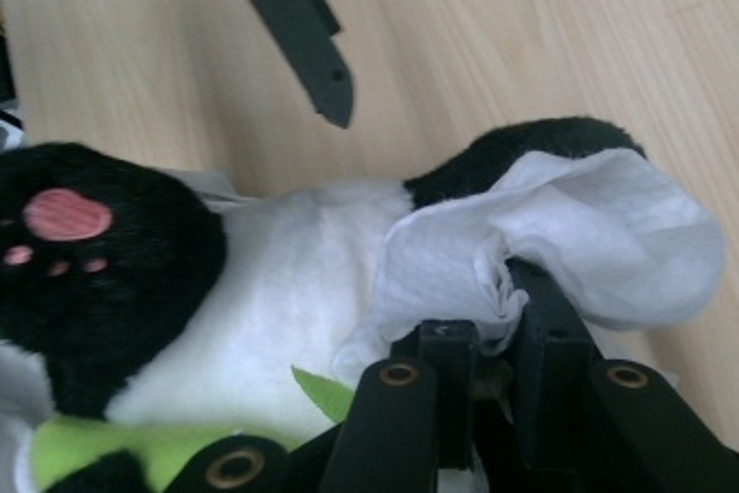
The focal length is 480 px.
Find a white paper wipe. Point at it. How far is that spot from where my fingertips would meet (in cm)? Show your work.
Where the fingertips would meet: pixel (473, 299), depth: about 11.2 cm
White paper wipe: pixel (593, 215), depth: about 9.0 cm
Ahead = object depth - fingertip depth = 9.0 - 11.2 = -2.2 cm
Right of the fingertips: about 2.1 cm
Down from the fingertips: about -1.7 cm
Straight-line distance = sqrt(ahead^2 + right^2 + down^2) = sqrt((-2.2)^2 + 2.1^2 + (-1.7)^2) = 3.5 cm
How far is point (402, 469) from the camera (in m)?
0.052
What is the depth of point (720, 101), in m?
0.218
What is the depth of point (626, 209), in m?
0.092
